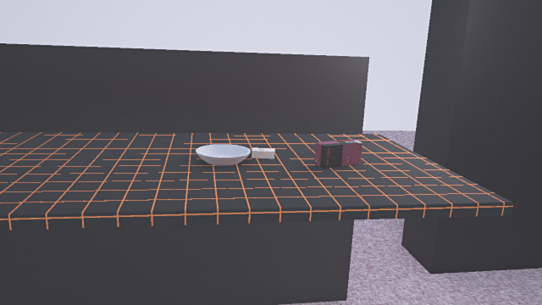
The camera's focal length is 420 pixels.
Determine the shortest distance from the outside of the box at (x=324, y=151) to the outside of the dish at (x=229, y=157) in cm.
About 17.0 cm.

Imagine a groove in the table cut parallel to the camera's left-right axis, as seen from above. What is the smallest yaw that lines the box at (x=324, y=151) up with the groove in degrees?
About 29°.

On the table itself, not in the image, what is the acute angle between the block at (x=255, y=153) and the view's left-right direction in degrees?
About 0°.

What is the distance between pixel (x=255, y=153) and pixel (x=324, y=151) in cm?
About 19.8 cm.

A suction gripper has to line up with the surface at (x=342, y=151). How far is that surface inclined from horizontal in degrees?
About 90°.

